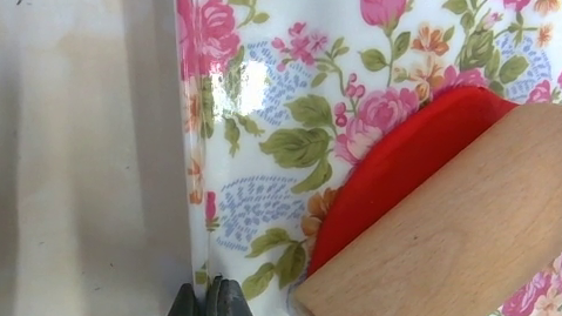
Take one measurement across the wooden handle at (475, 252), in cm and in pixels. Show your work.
Physical span ≈ 3.8 cm
Endpoints: (419, 187), (511, 294)
Apparent span = √((511 − 419)² + (294 − 187)²) = 141 px
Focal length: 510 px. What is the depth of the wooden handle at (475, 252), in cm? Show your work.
Distance from the camera = focal length × physical span / apparent span = 510 × 3.8 / 141 = 13.7 cm
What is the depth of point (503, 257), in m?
0.14
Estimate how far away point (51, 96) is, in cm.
11.9
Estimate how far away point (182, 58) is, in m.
0.12
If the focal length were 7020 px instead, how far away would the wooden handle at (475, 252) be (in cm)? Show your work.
Distance from the camera = focal length × physical span / apparent span = 7020 × 3.8 / 141 = 189.2 cm
